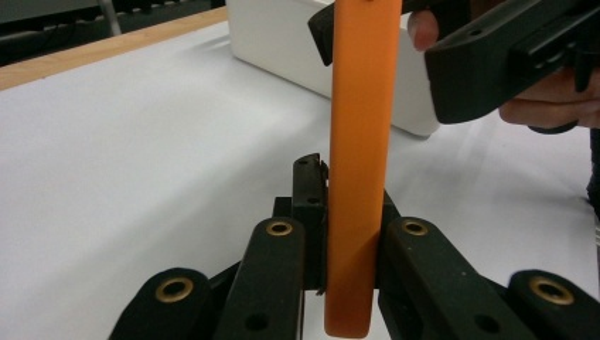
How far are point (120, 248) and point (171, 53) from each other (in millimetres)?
281

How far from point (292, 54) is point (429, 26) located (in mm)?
204

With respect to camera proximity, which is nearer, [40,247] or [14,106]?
[40,247]

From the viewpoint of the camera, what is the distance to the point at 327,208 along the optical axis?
0.272ft

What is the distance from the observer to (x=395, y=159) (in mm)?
280

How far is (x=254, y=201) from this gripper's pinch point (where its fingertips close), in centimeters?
12.3

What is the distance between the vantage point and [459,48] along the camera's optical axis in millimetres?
76

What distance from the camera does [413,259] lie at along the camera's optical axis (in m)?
0.06

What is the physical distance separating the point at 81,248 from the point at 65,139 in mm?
117

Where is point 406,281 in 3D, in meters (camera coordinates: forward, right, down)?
(0.064, 0.022, 0.023)

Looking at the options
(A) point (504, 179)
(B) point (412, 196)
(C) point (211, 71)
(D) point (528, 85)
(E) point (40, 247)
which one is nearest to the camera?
(D) point (528, 85)

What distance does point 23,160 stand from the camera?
234 mm

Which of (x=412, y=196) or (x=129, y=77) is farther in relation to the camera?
(x=129, y=77)

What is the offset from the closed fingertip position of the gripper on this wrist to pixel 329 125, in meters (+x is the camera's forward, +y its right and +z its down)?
(0.193, 0.019, -0.052)

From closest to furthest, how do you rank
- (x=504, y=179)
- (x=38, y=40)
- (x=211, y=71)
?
(x=504, y=179) → (x=211, y=71) → (x=38, y=40)

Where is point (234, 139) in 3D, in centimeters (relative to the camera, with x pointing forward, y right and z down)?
(27.6, -5.9, -2.8)

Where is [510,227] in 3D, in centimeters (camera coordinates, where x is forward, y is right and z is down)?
(23.6, 16.2, 4.4)

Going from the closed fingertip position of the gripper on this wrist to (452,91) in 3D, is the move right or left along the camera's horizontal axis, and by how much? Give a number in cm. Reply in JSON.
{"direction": "right", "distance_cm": 3.1}

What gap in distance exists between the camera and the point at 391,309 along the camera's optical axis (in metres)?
0.07

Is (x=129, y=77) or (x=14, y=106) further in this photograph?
(x=129, y=77)

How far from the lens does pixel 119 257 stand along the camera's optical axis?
0.19m

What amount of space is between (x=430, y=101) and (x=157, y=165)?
0.786ft

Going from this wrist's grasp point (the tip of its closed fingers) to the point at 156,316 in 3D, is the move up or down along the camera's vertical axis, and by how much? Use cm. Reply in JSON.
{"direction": "down", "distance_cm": 1.6}

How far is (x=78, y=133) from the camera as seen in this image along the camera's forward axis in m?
0.26

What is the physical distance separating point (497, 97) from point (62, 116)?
332 mm

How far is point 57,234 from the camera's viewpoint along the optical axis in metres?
0.19

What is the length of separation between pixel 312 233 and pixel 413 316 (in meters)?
0.03
